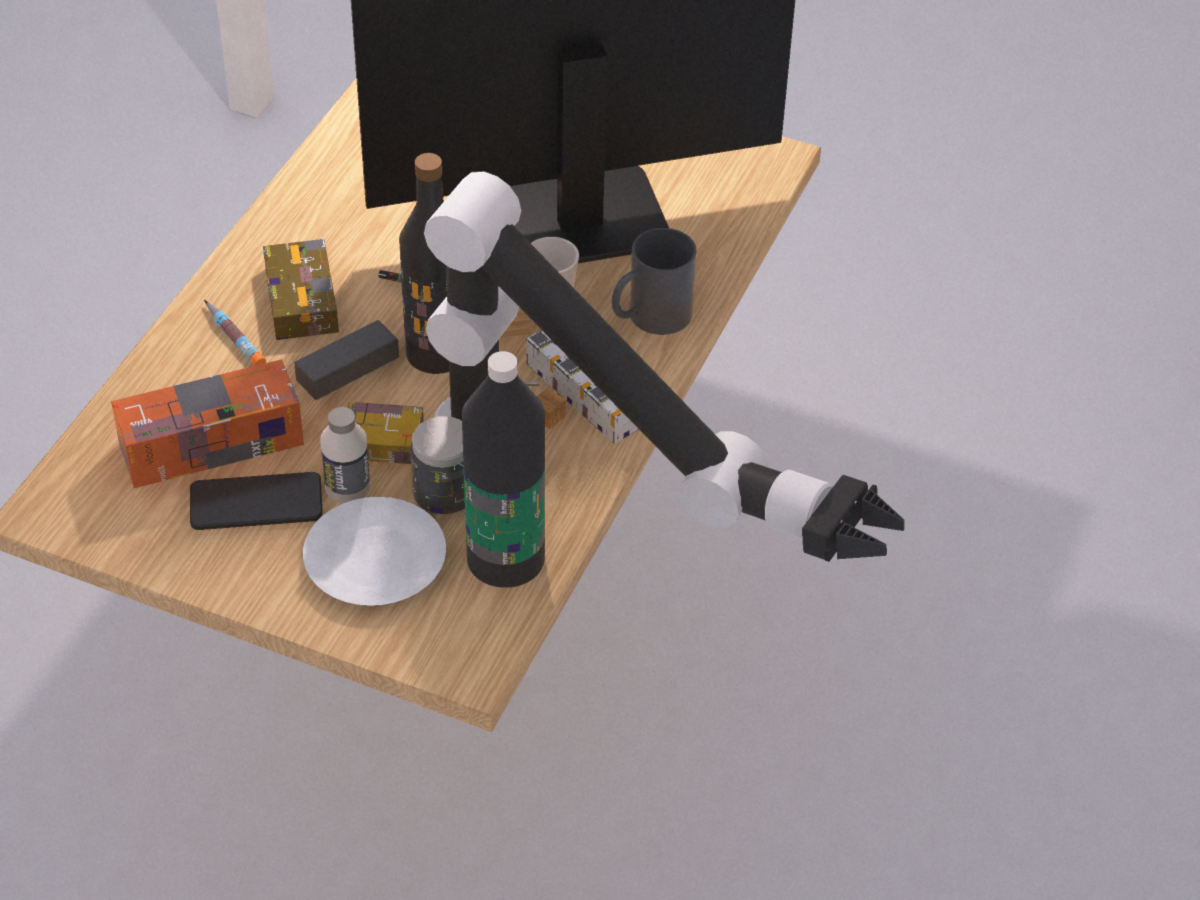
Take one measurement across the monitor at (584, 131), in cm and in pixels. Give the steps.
Physical size ≈ 55.4 cm
Opposite edges: (360, 131), (782, 131)
Size in pixels = 782 - 360 = 422 px
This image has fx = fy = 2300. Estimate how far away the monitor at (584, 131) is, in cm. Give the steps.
Depth = focal length · physical size / size in pixels = 2300 · 55.4 / 422 = 301.9 cm
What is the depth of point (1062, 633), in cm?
336.9
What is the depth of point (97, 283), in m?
3.838
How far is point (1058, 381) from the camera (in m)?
3.724
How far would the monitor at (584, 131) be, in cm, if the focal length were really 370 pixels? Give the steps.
Depth = focal length · physical size / size in pixels = 370 · 55.4 / 422 = 48.6 cm
